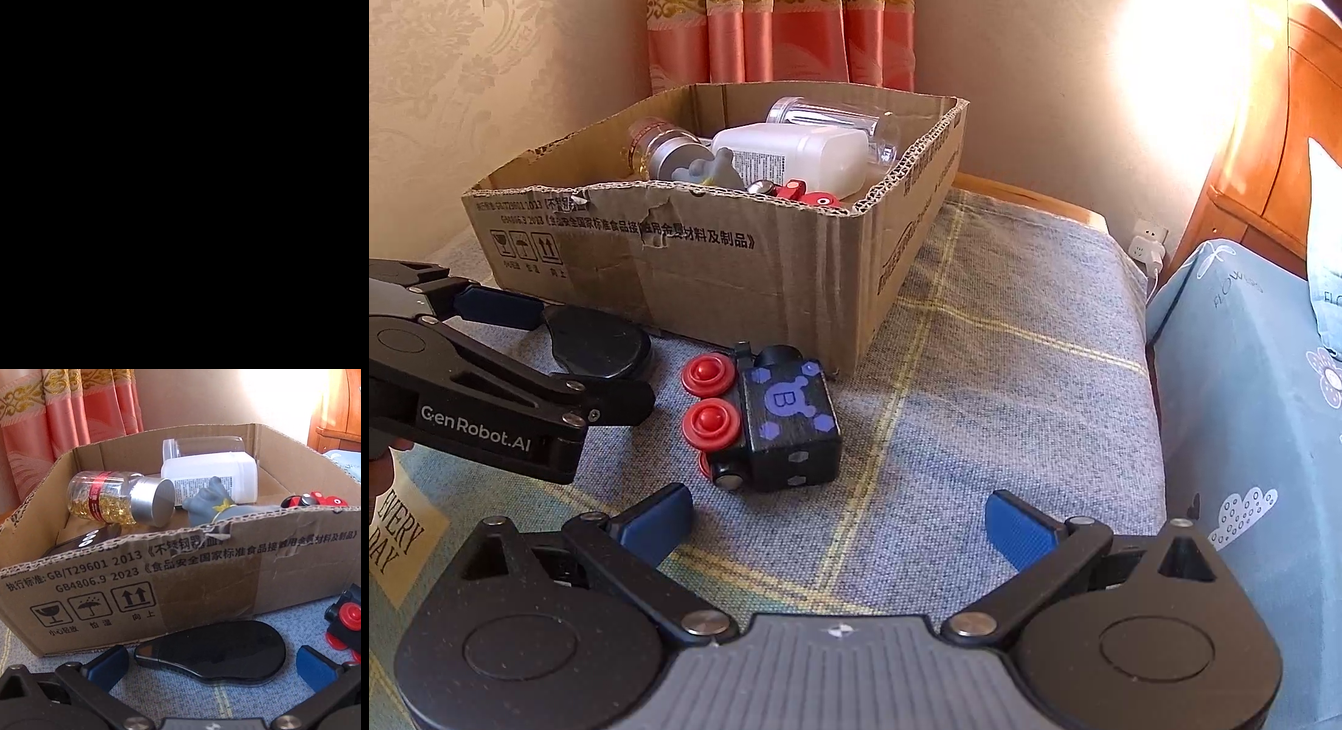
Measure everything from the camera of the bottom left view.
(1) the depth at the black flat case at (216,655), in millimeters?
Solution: 140
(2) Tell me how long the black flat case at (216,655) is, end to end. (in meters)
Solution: 0.087
